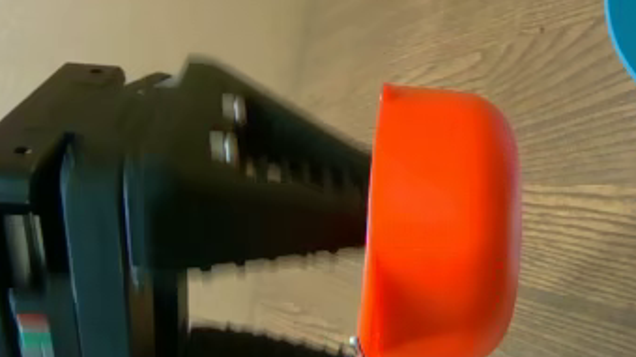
- Compare the spot at (146, 232) with the spot at (434, 2): which one is closer to the camera? Tell me briefly.
- the spot at (146, 232)
- Please give distance of the spot at (135, 10) from the spot at (434, 2). Tell me briefly.
- Estimated: 0.423 m.
- So how far away from us is the spot at (371, 141) in this picture? Answer in a sentence.
- Its depth is about 0.688 m.
- Which object, the spot at (616, 253) or the spot at (309, 111), has more distance to the camera? Answer in a sentence.
- The farther one is the spot at (309, 111).
- Depth comparison between the spot at (86, 227) and the spot at (135, 10): which is farther? Answer in a sentence.
- The spot at (135, 10) sits farther back.
- how far is the spot at (371, 141) from the spot at (309, 111) in real life
Answer in a sentence.
- It's about 0.219 m.
- Using depth, how far is the spot at (616, 253) from the spot at (86, 227)? Tell me briefly.
- 0.329 m or so.
